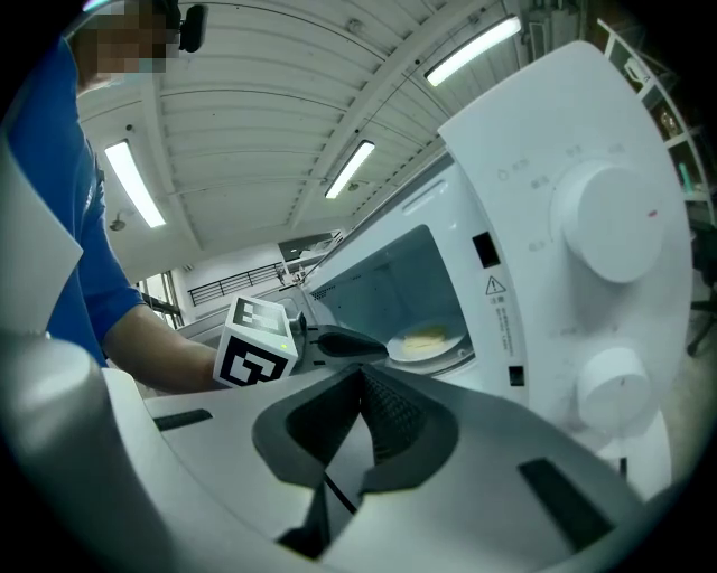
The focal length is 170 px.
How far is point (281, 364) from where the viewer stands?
4.94 inches

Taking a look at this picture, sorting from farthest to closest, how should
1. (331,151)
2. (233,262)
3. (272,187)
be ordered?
(233,262)
(272,187)
(331,151)

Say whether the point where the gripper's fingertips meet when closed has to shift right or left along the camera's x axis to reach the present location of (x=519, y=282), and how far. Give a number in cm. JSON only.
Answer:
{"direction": "right", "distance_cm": 8.0}

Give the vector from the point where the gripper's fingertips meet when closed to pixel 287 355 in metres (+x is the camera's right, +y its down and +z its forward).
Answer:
(-0.051, 0.004, 0.018)

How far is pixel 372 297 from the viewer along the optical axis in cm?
45.2

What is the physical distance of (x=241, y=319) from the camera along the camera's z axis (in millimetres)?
131

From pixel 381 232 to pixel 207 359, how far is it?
227mm

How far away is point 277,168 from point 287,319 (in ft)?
8.764

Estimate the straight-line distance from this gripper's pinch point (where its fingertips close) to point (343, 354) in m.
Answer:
0.115

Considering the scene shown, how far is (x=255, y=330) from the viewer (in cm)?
12.8

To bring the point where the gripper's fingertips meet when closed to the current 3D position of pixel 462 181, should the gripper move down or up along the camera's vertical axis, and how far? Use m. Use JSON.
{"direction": "up", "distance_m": 0.118}

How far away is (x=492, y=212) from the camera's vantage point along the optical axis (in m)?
0.062

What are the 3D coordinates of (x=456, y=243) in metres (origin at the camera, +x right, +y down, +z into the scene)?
(0.067, -0.028, 0.108)

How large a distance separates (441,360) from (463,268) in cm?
16.2

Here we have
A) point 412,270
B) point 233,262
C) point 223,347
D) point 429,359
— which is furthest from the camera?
point 233,262

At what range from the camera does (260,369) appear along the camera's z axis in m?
0.124

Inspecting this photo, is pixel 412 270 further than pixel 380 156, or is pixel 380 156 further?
pixel 380 156

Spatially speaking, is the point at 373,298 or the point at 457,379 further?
the point at 373,298

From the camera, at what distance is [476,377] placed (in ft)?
0.512

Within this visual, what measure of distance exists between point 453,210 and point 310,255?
3.434 meters

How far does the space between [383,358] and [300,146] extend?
8.455 ft

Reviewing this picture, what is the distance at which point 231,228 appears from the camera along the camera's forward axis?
8.799 ft

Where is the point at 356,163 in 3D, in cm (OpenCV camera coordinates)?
(-4.8, -166.6, 208.0)

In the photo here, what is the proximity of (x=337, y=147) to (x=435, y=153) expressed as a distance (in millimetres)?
1987

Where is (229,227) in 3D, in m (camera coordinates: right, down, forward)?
(-2.417, -1.035, 2.604)

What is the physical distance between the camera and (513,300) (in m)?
0.088
